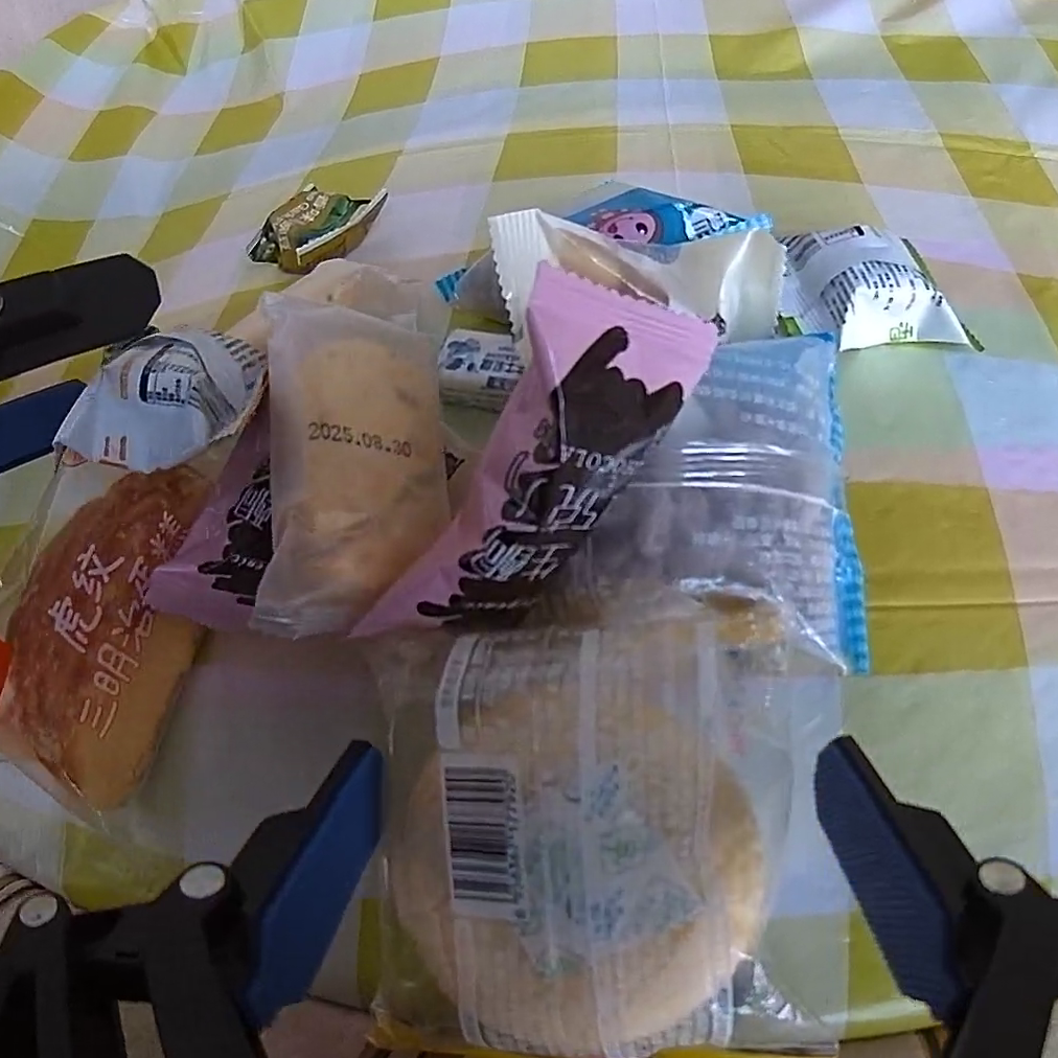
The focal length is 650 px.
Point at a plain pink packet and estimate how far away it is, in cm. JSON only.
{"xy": [615, 363], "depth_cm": 9.9}
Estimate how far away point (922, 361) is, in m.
0.187
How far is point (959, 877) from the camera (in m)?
0.070
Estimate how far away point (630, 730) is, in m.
0.098
